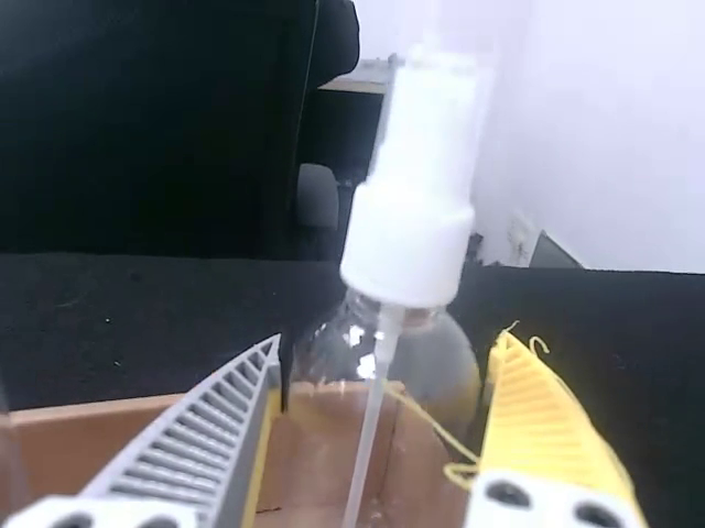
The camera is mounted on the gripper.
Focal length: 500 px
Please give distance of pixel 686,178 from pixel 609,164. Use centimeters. roughly 19.0 cm
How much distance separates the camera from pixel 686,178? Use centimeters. roughly 81.4 cm
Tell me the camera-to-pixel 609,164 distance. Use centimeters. roughly 99.2 cm
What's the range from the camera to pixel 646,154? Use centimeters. roughly 89.9 cm
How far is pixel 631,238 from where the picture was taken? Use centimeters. roughly 93.9 cm
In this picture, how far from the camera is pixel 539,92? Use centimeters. roughly 122.6 cm
